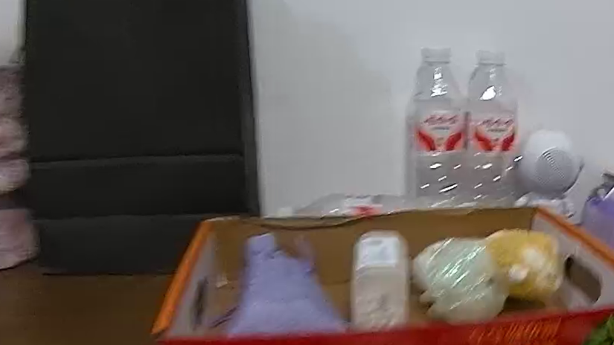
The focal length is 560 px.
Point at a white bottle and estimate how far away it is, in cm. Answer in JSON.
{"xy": [436, 105], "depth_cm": 59.6}
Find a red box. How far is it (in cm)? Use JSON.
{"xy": [602, 320], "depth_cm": 30.5}
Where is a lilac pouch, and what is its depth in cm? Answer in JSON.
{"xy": [283, 300], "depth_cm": 40.9}
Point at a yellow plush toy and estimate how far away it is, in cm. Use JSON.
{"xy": [528, 259], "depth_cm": 40.9}
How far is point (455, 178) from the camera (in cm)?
62.2
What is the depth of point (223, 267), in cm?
51.2
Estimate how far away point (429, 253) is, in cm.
44.7
